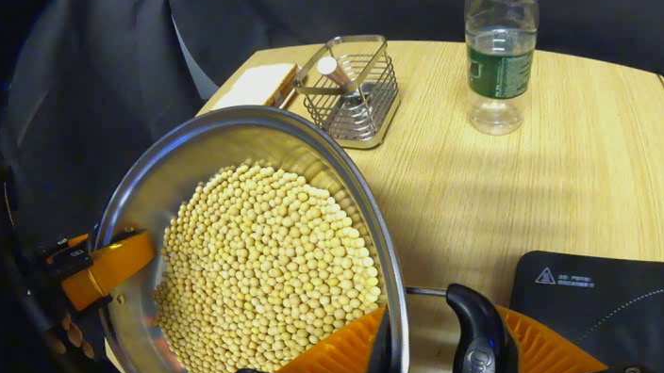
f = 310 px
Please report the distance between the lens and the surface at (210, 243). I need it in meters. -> 0.223
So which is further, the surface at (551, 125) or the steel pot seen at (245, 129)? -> surface at (551, 125)
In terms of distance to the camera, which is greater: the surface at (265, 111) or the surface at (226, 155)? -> surface at (226, 155)
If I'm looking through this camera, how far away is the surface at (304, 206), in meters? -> 0.209
